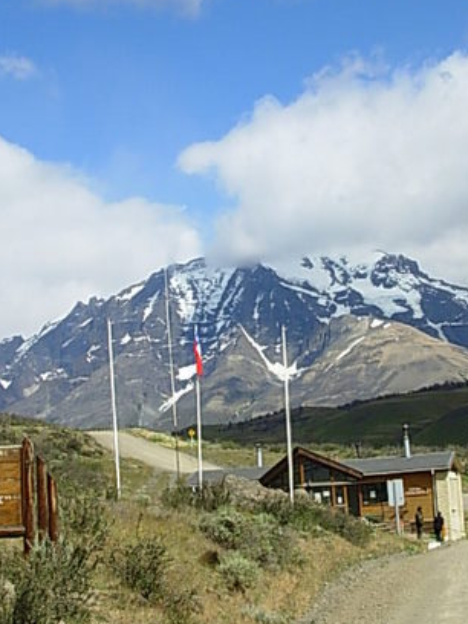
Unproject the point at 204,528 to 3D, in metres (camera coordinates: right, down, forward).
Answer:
(-0.62, 4.55, 24.99)

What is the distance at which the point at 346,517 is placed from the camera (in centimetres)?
4249

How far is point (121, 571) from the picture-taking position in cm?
1680

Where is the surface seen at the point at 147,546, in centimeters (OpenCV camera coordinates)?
(-126, 343, 1740)

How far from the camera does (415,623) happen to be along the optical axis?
53.8ft

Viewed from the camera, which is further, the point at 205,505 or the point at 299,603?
the point at 205,505

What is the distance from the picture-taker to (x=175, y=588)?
683 inches

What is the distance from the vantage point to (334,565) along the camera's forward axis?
3026 centimetres

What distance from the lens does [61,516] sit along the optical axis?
778 inches

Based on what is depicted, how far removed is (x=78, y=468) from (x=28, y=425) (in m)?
29.6

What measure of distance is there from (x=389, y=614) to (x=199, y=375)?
2065cm

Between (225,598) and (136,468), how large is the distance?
157 ft

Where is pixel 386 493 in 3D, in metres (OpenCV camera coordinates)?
(7.68, 9.18, 59.93)

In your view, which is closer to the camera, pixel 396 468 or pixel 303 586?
pixel 303 586

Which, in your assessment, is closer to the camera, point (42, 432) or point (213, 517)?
point (213, 517)

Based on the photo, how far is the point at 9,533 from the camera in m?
15.9

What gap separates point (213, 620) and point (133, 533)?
456 cm

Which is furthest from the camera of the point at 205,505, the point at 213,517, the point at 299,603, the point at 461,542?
the point at 461,542

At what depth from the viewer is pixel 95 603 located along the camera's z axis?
14851 millimetres

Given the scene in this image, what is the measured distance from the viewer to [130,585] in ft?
54.2

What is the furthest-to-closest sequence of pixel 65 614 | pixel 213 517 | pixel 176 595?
pixel 213 517 → pixel 176 595 → pixel 65 614

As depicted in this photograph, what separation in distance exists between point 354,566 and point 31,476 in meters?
16.7

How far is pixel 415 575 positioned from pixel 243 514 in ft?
16.5
